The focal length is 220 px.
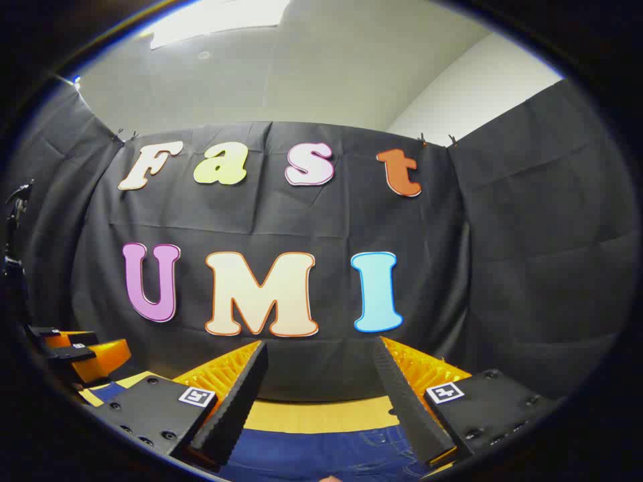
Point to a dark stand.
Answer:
(13,227)

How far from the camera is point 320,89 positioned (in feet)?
4.287

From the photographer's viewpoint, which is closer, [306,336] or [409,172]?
[306,336]

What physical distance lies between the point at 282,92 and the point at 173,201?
1.429 m

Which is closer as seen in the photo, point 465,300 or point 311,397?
point 311,397

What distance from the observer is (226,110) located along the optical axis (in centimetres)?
138.7

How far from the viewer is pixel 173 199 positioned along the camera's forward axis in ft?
1.917

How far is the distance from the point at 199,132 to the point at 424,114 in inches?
61.19

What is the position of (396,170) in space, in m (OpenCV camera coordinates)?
(0.297, -0.319, 0.763)

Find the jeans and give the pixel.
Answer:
(321, 452)

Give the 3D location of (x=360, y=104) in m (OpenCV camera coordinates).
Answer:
(0.343, -1.374, 1.487)

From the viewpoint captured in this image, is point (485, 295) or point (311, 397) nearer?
point (311, 397)

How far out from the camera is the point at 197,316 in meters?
0.518

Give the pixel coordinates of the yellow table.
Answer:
(321,415)

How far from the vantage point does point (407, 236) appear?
0.696 metres

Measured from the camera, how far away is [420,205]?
2.426ft

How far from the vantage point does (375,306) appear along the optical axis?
618mm

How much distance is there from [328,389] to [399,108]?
227.2 cm

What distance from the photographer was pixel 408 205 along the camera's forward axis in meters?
0.731

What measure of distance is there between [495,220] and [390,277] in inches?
20.31
